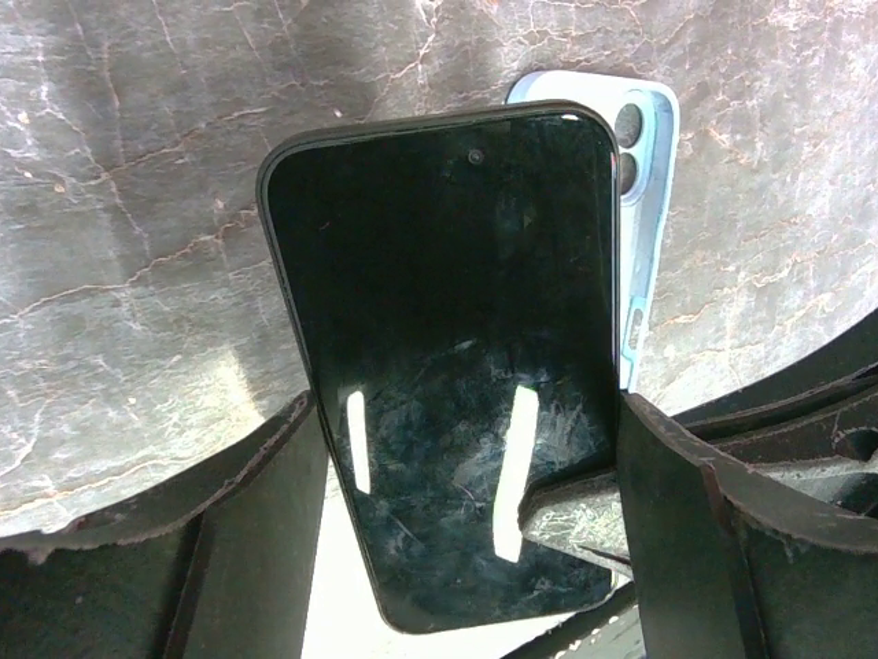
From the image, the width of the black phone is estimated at 70 mm.
